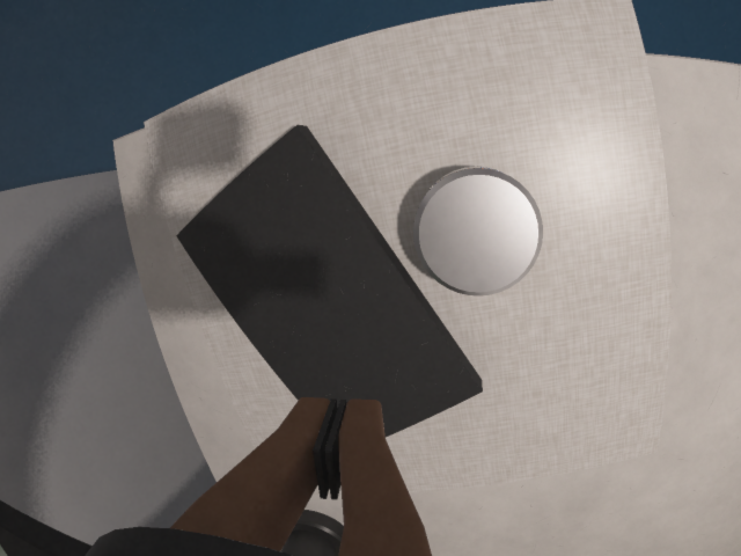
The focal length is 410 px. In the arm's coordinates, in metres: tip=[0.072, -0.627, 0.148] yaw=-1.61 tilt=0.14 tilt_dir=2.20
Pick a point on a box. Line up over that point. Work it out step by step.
Box: pixel (324, 289)
Going straight down, the gripper lands at: (413, 252)
Error right in the image ≈ -0.063 m
Error up in the image ≈ -0.023 m
Image right, in the arm's axes = (cos(yaw), sin(yaw)) = (cos(-1.61), sin(-1.61)) = (-0.039, -0.999)
Image up, in the arm's axes = (-sin(yaw), cos(yaw)) = (0.999, -0.039)
Move = error right × image right + error up × image up = -0.063 × (-0.039, -0.999) + (-0.023) × (0.999, -0.039) = (-0.021, 0.064) m
Target = tip + move = (0.072, -0.627) + (-0.021, 0.064) = (0.051, -0.563) m
Distance to move = √((-0.021)² + 0.064²) = 0.067 m
Lined up before the move (within 0.02 m)? 0.067 ≥ 0.02, so no
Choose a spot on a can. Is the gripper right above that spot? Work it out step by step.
Can: pixel (477, 231)
Going straight down, the gripper lands at: (413, 252)
Error right in the image ≈ 0.044 m
Error up in the image ≈ 0.025 m
Image right, in the arm's axes = (cos(yaw), sin(yaw)) = (cos(-1.61), sin(-1.61)) = (-0.039, -0.999)
Image up, in the arm's axes = (-sin(yaw), cos(yaw)) = (0.999, -0.039)
Move = error right × image right + error up × image up = 0.044 × (-0.039, -0.999) + 0.025 × (0.999, -0.039) = (0.023, -0.045) m
Target = tip + move = (0.072, -0.627) + (0.023, -0.045) = (0.095, -0.672) m
Distance to move = √(0.023² + (-0.045)²) = 0.051 m
Lined up (within 0.02 m)? 0.051 ≥ 0.02, so no
